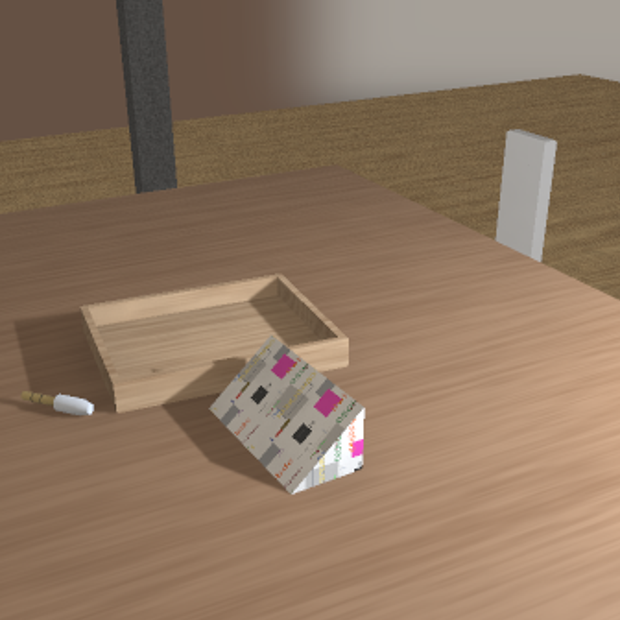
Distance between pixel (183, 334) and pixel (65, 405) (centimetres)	13.2 centimetres
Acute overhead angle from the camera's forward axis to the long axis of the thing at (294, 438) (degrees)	31 deg
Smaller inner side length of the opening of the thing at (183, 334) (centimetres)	13.0 centimetres
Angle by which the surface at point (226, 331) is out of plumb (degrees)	90 deg
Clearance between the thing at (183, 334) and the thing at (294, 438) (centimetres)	1.1 centimetres
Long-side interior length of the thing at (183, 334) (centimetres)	16.5 centimetres
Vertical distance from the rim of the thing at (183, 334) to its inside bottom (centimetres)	1.8 centimetres
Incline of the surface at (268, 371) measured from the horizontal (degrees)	41 deg
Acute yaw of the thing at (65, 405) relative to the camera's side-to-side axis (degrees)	20 deg
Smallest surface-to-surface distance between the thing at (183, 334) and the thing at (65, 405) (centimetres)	1.4 centimetres
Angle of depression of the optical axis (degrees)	24 deg
